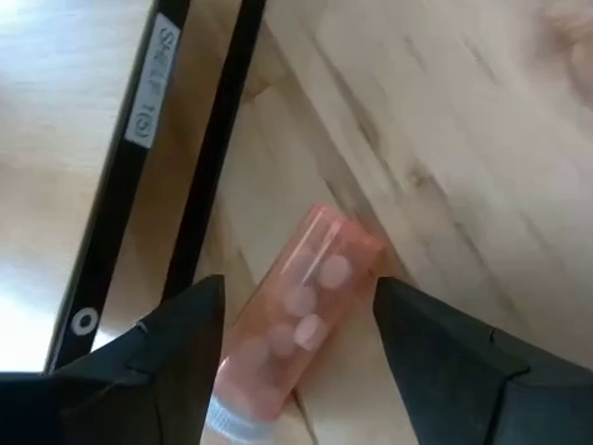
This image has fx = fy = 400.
<question>How far is pixel [264, 254] away from pixel [232, 256] in meters? Answer in a sentence.</question>
<answer>Measured point to point, pixel [264, 254] and pixel [232, 256] are 0.012 meters apart.</answer>
<question>Determine whether pixel [393, 59] or pixel [591, 261] is closer to the camera. Answer in a sentence.</question>
<answer>Pixel [393, 59] and pixel [591, 261] differ in depth, and the closer of them is pixel [591, 261].</answer>
<question>Is pixel [398, 31] or is pixel [566, 213] the farther one from the camera? Answer in a sentence.</question>
<answer>Comparing pixel [398, 31] with pixel [566, 213], the object at greater depth is pixel [398, 31].</answer>
<question>distance between pixel [591, 261] and pixel [566, 213] in meters? Answer in a sentence.</question>
<answer>The segment joining pixel [591, 261] and pixel [566, 213] has a length of 0.012 meters.</answer>
<question>Tell me the distance from the viewpoint to pixel [232, 256]. [meters] Answer in a sentence.</question>
<answer>The image puts pixel [232, 256] at a depth of 0.134 meters.</answer>
<question>How far from pixel [318, 284] is pixel [393, 59] in meters? Answer in a sentence.</question>
<answer>The distance from pixel [393, 59] to pixel [318, 284] is 0.072 meters.</answer>
<question>Give me the range from the camera to pixel [318, 284]. [meters] Answer in a sentence.</question>
<answer>The depth at pixel [318, 284] is 0.113 meters.</answer>
